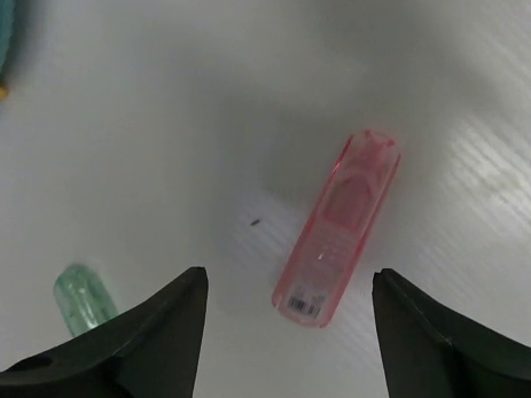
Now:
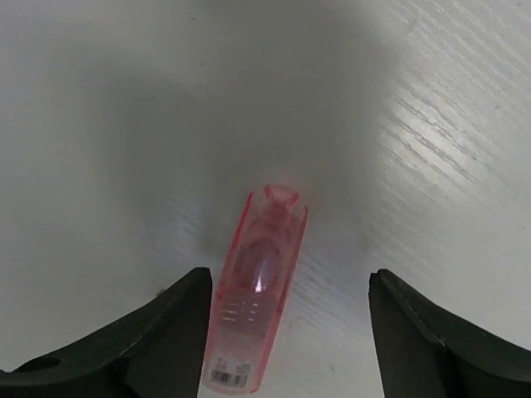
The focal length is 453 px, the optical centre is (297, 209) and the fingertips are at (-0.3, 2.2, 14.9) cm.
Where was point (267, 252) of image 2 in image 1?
[358, 188]
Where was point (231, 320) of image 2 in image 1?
[315, 250]
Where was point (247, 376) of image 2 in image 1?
[320, 308]
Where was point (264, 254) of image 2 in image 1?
[355, 190]
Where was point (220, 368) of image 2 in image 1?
[298, 296]
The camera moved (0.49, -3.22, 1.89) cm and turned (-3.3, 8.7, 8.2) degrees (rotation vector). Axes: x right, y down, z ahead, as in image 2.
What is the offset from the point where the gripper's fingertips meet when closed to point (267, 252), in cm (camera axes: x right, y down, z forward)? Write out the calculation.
Same point in image 1: (358, 188)
Lens distortion: small
Without the rotation = (358, 188) rotated by (3.3, -8.7, -8.2) degrees = (284, 159)
Shift in y = 159 - 252 = -93 px
Pixels from centre = 159 - 209 = -50 px
Depth = (focal length · move down - pixels from centre · move ahead) / shift = (453 · (-3.22) - (-50) · 1.89) / (-93) = (-1458.66 - (-94.5)) / (-93) = -1364.16 / (-93) = 14.7 cm
Right of the camera = (x - centre x) · depth / focal length = (267 - 297) · 14.7 / 453 = -1.0 cm
Down from the camera = (y - centre y) · depth / focal length = (252 - 209) · 14.7 / 453 = 1.4 cm
Offset = (right, down, depth) - fingertips = (-1.0, 1.4, 14.7) - (-0.3, 2.2, 14.9) = (-0.7, -0.8, -0.2) cm
Between the fingers? yes
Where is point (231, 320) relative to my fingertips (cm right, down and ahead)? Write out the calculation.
Same point in image 1: (315, 250)
Lens distortion: small
Without the rotation = (315, 250) rotated by (3.3, -8.7, -8.2) degrees = (250, 226)
Shift in y = 226 - 320 = -94 px
Pixels from centre = 226 - 209 = 17 px
Depth = (focal length · move down - pixels from centre · move ahead) / shift = (453 · (-3.22) - 17 · 1.89) / (-94) = (-1458.66 - 32.13) / (-94) = -1490.79 / (-94) = 15.9 cm
Right of the camera = (x - centre x) · depth / focal length = (231 - 297) · 15.9 / 453 = -2.3 cm
Down from the camera = (y - centre y) · depth / focal length = (320 - 209) · 15.9 / 453 = 3.9 cm
Offset = (right, down, depth) - fingertips = (-2.3, 3.9, 15.9) - (-0.3, 2.2, 14.9) = (-2.0, 1.7, 1.0) cm
Between the fingers? no
